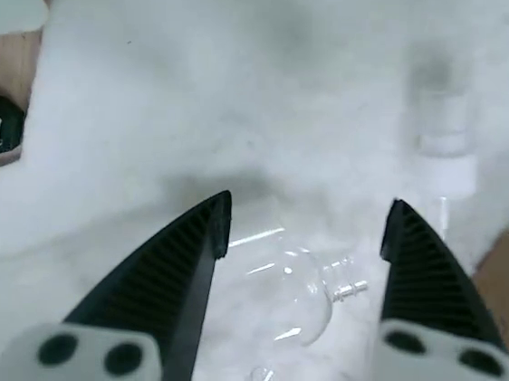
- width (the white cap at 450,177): 2.4 cm
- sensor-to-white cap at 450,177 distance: 17.2 cm
